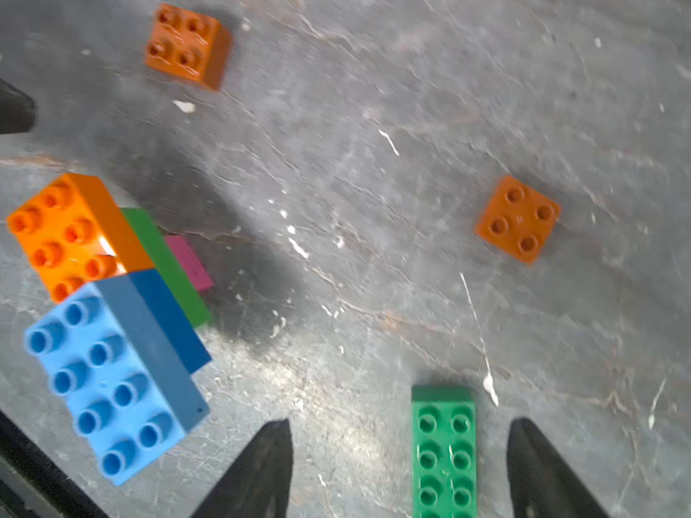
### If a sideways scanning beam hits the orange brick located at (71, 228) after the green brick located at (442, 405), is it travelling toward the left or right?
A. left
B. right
A

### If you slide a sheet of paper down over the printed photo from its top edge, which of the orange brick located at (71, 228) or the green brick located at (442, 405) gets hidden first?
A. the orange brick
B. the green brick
A

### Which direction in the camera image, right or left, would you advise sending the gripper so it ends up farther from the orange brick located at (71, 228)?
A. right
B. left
A

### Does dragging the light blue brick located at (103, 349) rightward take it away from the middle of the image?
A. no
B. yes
A

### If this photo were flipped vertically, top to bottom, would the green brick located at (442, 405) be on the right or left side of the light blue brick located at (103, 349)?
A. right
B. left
A

